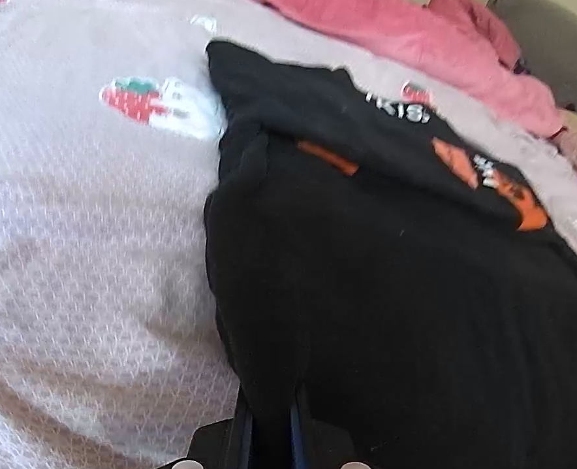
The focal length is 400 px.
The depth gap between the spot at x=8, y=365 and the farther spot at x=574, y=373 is 12.3 cm.
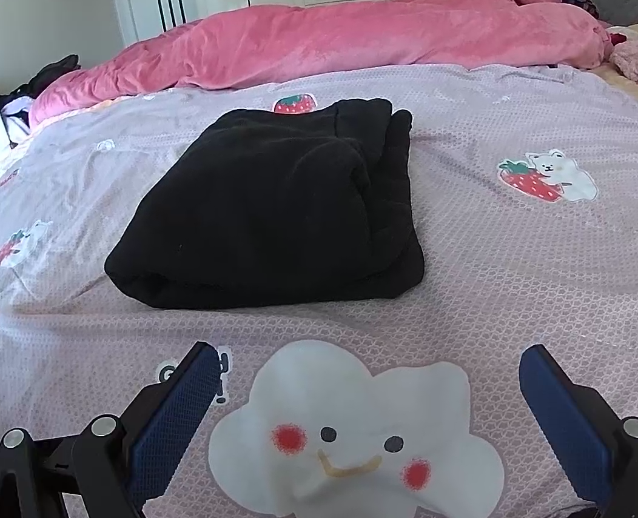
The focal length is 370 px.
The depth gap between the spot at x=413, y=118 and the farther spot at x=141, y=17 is 228.8 cm.
